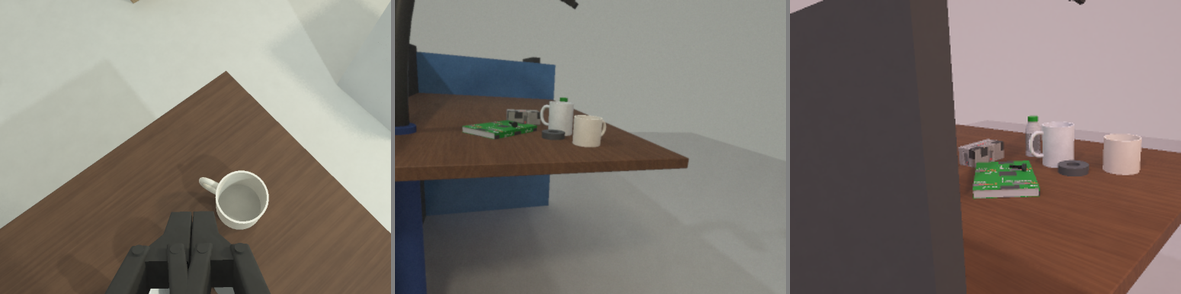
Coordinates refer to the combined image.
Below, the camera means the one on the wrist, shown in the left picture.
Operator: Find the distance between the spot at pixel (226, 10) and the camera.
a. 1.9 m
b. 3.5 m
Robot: a
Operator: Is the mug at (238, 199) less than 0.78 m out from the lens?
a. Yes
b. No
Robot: a
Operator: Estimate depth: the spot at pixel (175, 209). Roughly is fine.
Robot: 0.5 m
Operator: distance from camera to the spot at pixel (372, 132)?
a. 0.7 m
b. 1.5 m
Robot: b
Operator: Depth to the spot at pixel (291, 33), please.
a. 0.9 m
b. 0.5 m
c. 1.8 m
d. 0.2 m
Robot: c
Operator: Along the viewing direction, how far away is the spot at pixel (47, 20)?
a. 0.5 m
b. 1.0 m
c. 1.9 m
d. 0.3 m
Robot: c
